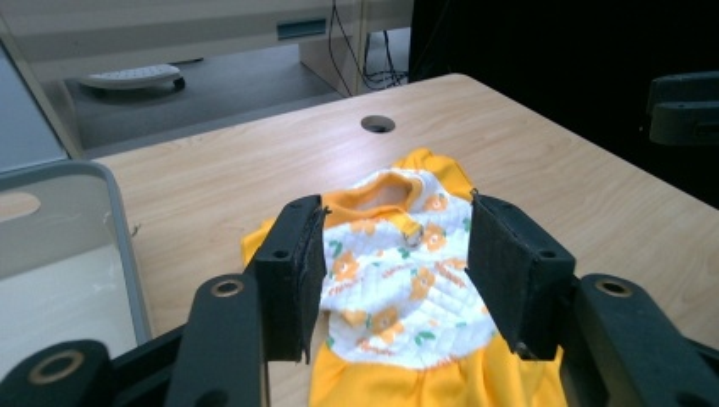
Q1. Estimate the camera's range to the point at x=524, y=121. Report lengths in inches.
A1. About 22 inches.

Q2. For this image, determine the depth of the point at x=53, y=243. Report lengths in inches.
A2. The point at x=53, y=243 sits about 12 inches away.

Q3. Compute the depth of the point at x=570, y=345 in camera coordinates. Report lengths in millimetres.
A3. The depth is 69 millimetres.

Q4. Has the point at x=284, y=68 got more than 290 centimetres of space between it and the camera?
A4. no

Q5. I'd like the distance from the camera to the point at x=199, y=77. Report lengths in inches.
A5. Approximately 71 inches.

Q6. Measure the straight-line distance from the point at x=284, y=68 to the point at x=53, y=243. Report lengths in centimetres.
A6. It's about 179 centimetres.

